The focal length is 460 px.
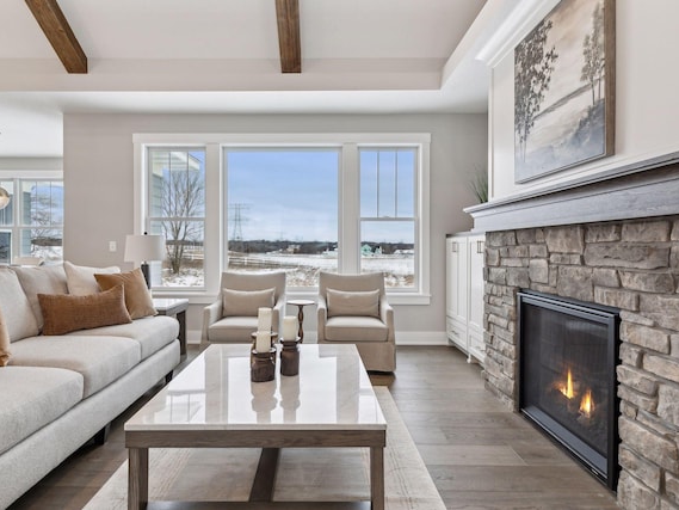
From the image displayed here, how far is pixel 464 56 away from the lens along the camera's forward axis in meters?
3.69

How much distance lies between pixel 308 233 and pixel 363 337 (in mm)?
1868

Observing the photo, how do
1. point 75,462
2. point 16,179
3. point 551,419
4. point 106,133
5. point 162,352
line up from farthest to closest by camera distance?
1. point 16,179
2. point 106,133
3. point 162,352
4. point 551,419
5. point 75,462

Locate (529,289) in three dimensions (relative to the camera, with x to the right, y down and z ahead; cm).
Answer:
(122, 22, 304)

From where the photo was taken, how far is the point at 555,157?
2582mm

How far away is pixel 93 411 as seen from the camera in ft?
7.73

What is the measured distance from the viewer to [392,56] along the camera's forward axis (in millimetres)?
4334

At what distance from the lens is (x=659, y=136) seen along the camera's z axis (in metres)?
1.85

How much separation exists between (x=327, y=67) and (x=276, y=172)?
1.46 m

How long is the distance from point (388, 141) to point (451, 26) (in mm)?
1407

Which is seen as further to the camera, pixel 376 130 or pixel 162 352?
pixel 376 130

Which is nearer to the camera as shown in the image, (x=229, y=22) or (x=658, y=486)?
(x=658, y=486)

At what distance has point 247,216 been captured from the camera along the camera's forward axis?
5404 millimetres

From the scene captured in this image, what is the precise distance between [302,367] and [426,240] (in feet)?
10.2

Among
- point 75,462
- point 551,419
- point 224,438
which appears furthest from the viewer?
point 551,419

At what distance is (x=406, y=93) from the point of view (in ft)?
14.7

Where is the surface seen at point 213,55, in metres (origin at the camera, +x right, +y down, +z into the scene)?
(-1.18, -1.86, 4.28)

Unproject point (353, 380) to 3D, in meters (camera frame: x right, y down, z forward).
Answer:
(0.07, 0.60, 2.21)

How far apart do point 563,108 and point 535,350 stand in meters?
1.48

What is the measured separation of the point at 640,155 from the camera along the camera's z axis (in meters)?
1.96

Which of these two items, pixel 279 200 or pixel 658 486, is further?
pixel 279 200

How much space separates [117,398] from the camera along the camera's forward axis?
2631 millimetres

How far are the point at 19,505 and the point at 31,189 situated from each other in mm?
7005
